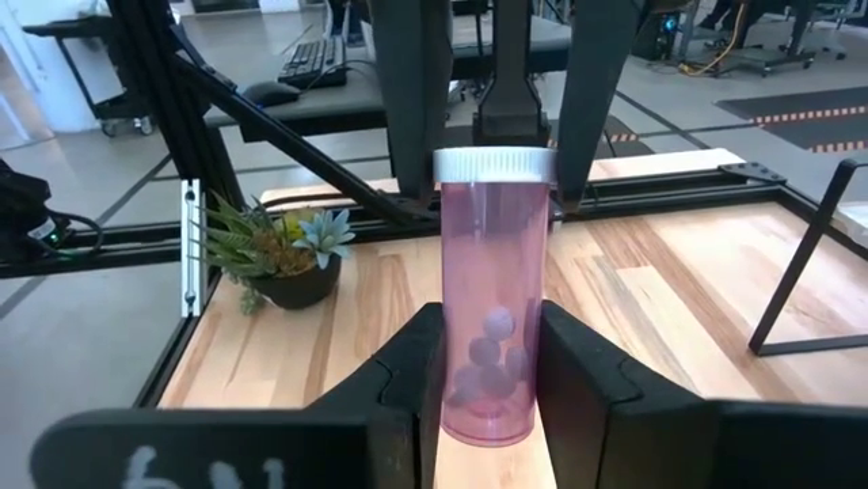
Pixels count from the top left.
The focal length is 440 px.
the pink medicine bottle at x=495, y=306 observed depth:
92 mm
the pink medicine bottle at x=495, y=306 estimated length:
63 mm
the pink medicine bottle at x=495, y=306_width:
21 mm
